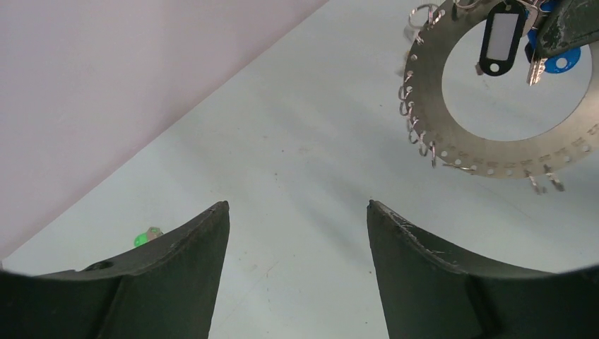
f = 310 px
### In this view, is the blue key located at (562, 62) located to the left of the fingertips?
No.

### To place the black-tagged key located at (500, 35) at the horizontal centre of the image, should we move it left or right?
Left.

